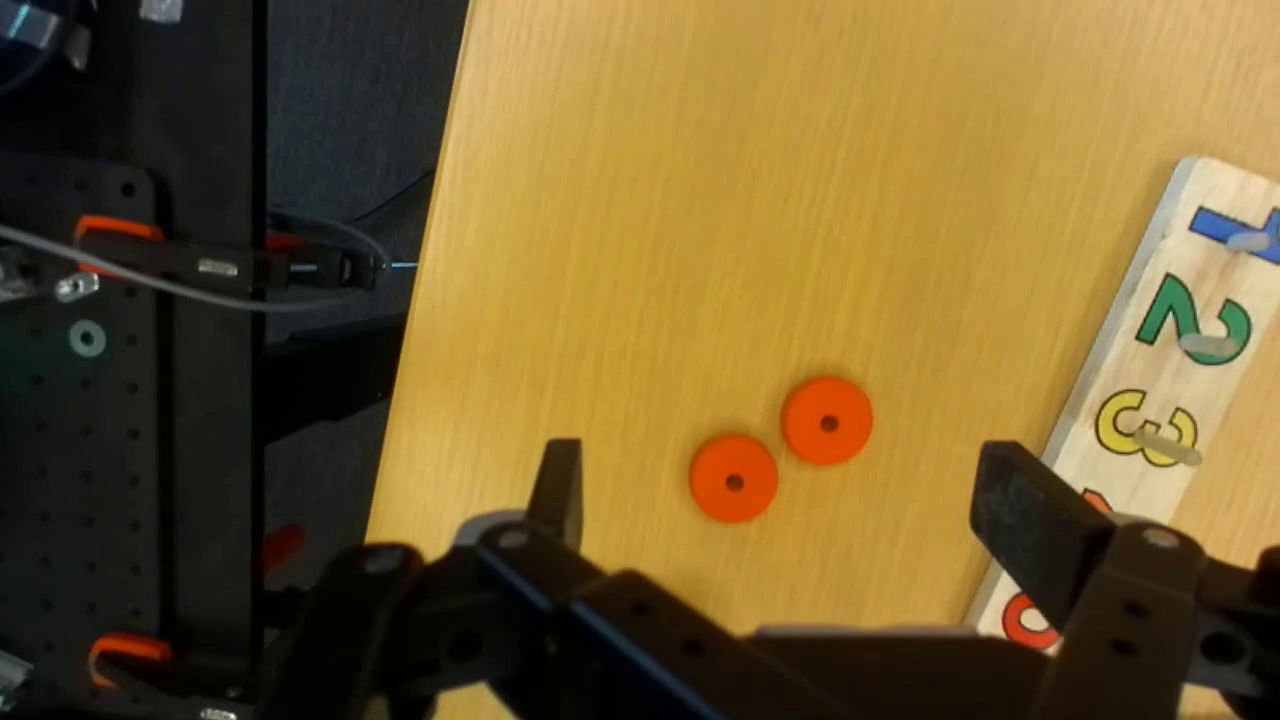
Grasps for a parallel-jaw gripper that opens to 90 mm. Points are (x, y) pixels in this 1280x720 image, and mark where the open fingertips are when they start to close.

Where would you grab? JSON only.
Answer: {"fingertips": [[718, 403], [739, 543]]}

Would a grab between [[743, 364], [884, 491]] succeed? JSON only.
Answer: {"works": true}

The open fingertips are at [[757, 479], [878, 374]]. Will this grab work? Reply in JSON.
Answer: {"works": false, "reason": "blocked"}

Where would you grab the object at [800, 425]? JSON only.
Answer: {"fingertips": [[748, 359], [897, 477]]}

